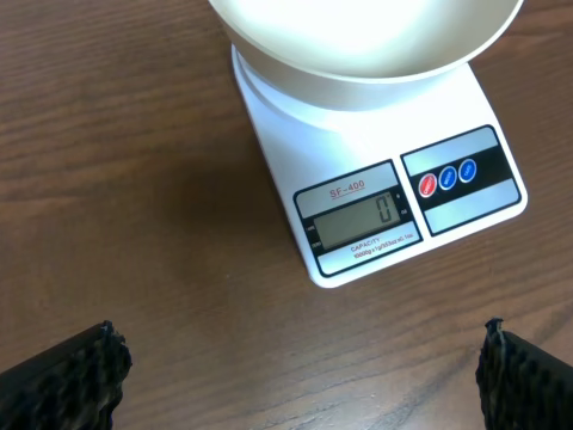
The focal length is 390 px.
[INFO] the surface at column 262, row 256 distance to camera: 249 millimeters.
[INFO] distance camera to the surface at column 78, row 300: 243 millimeters.
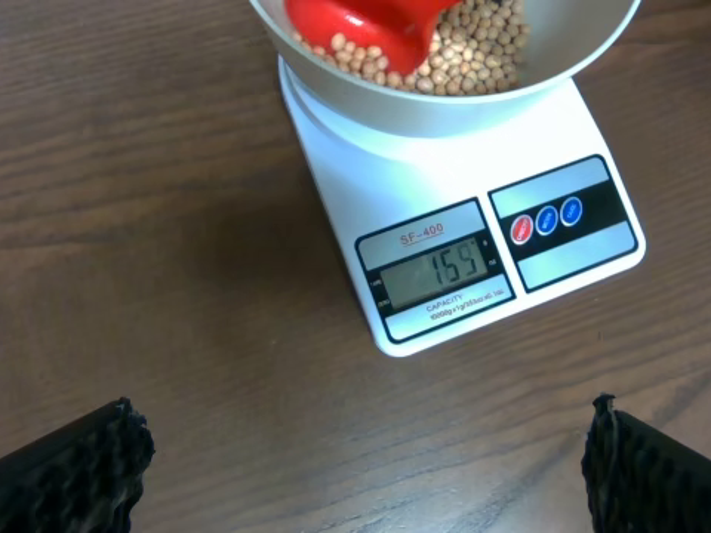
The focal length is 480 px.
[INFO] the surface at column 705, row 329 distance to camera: 251 millimeters.
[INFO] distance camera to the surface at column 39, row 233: 257 millimeters.
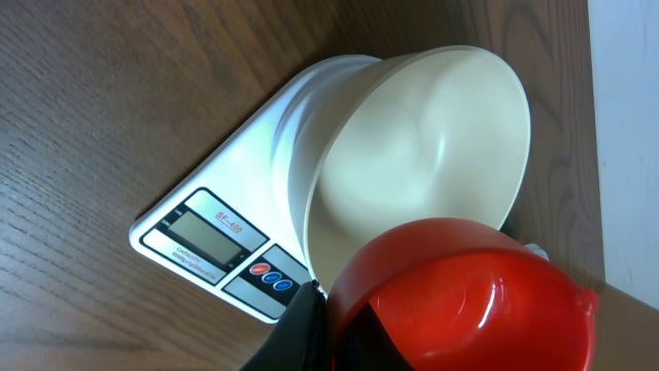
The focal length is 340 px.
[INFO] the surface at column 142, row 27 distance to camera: 180 millimeters.
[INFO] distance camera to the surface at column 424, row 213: 271 millimeters.
